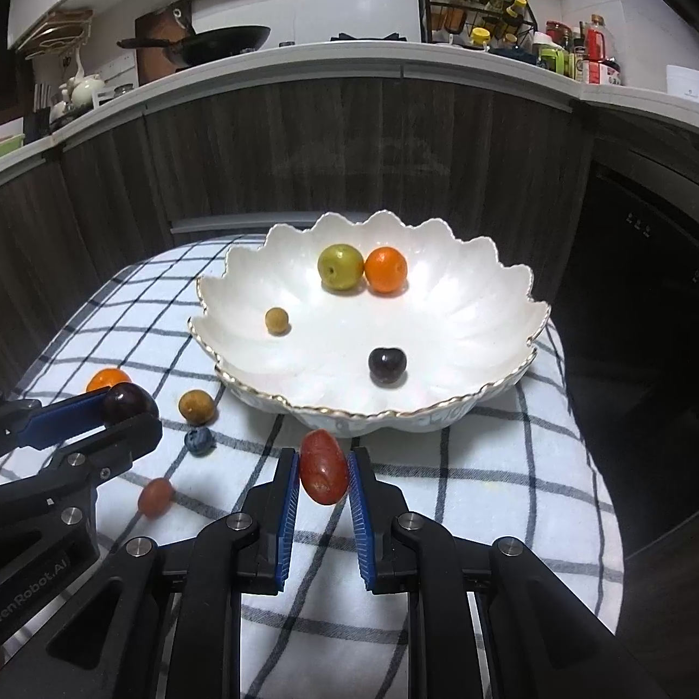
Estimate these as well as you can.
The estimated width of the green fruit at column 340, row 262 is 46 mm.
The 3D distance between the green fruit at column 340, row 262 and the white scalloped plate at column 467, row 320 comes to 133 mm.
